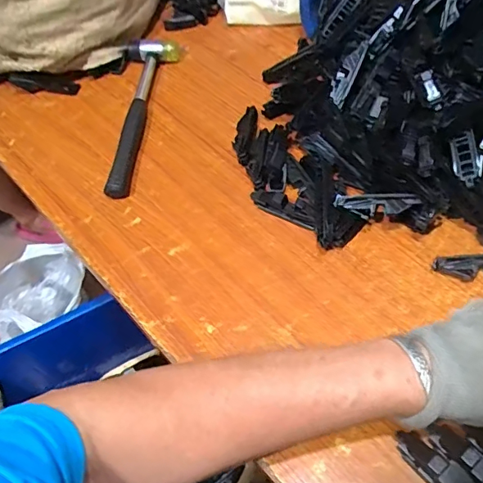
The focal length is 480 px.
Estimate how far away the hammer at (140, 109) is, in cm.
54.1
